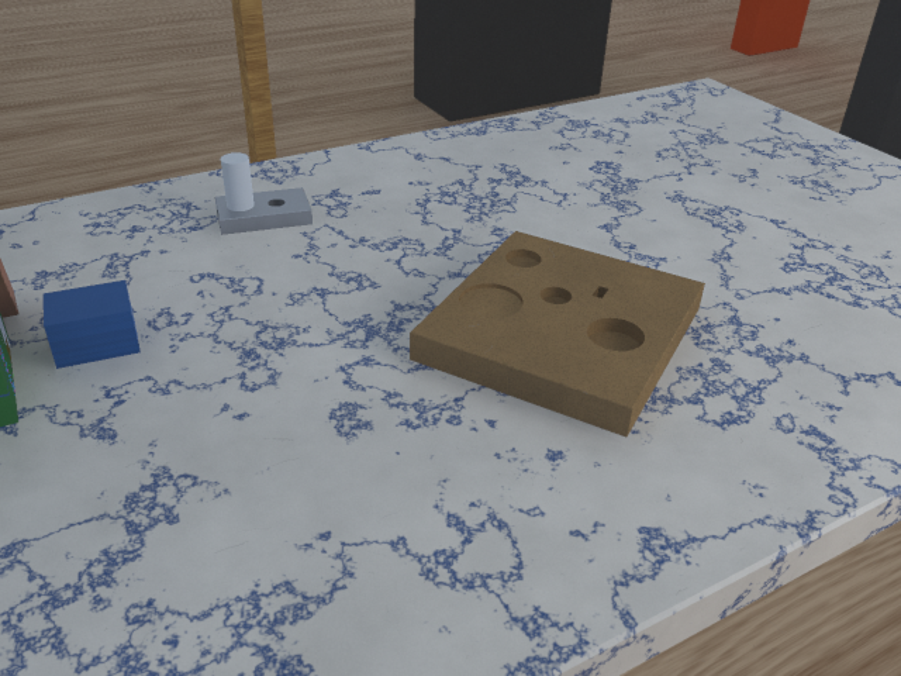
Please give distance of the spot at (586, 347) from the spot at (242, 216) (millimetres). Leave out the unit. 272
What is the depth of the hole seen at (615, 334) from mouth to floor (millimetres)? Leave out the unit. 9
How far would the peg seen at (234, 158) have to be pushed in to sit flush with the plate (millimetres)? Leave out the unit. 36
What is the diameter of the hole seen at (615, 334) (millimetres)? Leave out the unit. 33
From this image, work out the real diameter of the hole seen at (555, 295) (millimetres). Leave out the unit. 19
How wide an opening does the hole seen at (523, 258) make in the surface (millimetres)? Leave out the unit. 23
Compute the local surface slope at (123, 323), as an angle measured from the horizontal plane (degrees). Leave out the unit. 90
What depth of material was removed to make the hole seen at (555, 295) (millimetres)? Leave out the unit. 7
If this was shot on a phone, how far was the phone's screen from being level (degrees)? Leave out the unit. 55
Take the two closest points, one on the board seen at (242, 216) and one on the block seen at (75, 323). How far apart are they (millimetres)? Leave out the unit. 112
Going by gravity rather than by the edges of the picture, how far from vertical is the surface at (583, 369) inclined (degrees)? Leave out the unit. 90
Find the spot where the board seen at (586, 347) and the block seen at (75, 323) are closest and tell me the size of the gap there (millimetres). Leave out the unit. 153
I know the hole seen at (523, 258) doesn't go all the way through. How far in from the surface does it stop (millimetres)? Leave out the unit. 5
